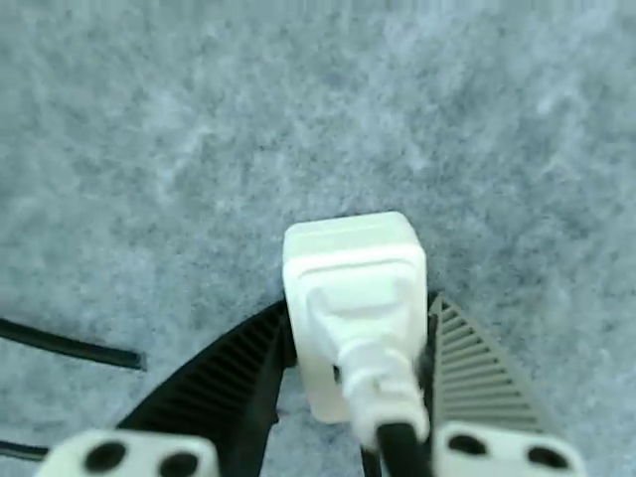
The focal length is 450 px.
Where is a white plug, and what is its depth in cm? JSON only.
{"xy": [354, 270], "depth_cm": 9.1}
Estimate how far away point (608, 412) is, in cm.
14.9
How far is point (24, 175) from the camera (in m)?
0.092
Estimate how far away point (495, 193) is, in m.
0.102
